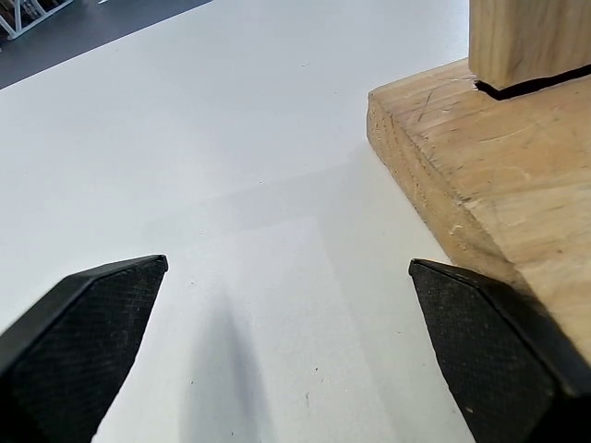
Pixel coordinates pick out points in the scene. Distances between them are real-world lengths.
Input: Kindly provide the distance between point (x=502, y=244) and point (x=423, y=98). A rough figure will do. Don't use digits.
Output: sixty-nine millimetres
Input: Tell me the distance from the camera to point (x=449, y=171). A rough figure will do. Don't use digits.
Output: eighty-six millimetres
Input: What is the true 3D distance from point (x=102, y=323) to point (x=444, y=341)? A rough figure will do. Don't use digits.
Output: eighty-six millimetres
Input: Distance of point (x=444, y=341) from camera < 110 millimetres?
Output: yes
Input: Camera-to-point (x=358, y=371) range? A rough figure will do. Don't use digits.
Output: eighty-five millimetres
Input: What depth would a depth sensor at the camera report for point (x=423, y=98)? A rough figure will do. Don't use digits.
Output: one hundred ten millimetres
